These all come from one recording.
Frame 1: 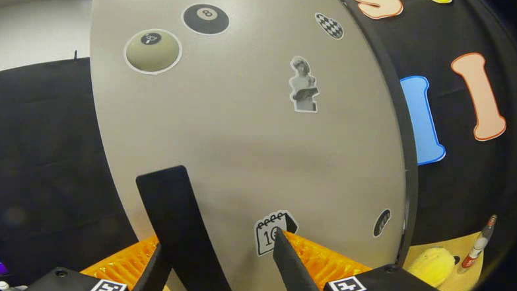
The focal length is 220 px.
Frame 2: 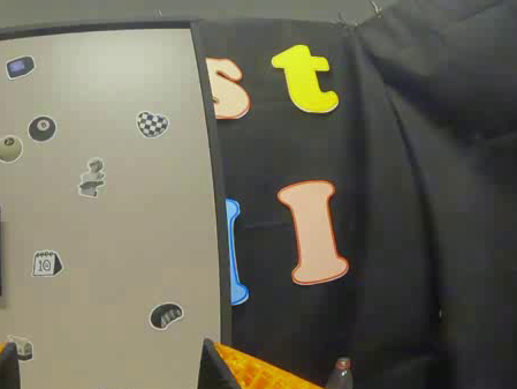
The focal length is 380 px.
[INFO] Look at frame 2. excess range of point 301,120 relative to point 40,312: 0.652 metres
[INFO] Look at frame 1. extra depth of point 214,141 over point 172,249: 0.046 metres
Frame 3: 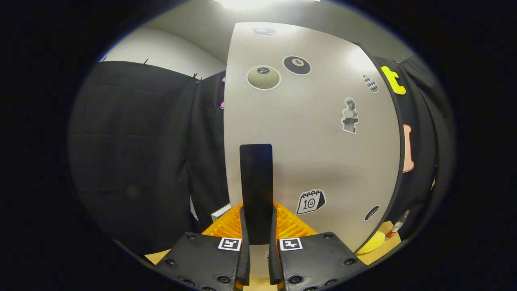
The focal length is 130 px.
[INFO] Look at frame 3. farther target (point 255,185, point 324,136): point 324,136
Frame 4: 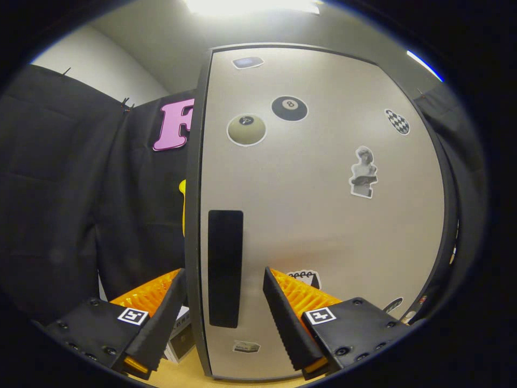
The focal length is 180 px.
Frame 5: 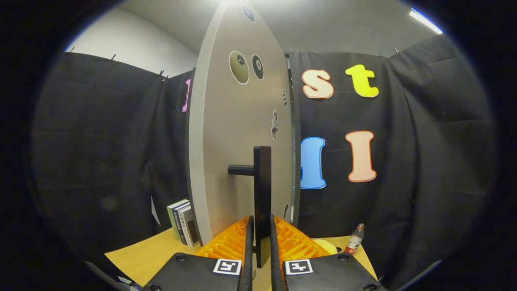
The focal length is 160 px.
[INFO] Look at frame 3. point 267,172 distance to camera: 0.126 metres
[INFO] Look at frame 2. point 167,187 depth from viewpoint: 0.513 metres
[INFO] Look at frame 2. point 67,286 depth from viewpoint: 0.449 metres
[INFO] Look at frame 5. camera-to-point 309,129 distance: 0.627 metres
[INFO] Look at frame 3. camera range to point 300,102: 0.158 metres
